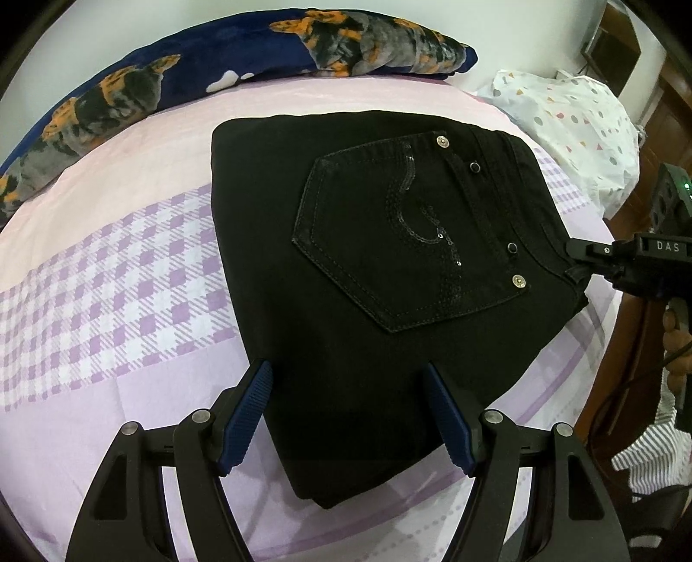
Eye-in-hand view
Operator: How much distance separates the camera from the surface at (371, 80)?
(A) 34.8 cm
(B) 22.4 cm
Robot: (A) 34.8 cm
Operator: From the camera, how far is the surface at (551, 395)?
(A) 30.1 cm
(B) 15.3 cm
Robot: (B) 15.3 cm
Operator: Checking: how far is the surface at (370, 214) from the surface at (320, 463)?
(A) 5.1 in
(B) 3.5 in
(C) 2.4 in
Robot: (A) 5.1 in
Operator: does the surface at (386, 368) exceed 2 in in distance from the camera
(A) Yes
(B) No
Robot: (A) Yes
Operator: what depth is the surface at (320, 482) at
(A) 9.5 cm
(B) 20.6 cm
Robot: (A) 9.5 cm
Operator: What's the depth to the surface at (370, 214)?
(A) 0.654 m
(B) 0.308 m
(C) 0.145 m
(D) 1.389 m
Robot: (C) 0.145 m
